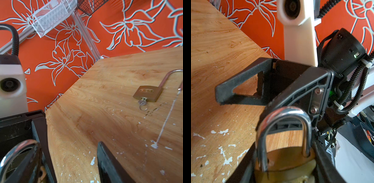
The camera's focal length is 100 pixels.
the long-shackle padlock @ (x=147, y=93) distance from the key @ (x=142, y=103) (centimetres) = 3.0
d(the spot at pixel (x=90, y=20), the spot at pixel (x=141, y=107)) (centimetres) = 60.7
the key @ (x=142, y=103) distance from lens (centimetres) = 32.7
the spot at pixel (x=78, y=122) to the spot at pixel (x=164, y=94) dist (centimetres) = 28.1
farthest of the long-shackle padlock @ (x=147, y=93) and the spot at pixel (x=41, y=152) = long-shackle padlock @ (x=147, y=93)
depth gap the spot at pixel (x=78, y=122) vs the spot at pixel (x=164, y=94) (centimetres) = 8.2
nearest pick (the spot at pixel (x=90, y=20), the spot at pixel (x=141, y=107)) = spot at pixel (x=141, y=107)
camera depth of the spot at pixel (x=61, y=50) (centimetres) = 69.4
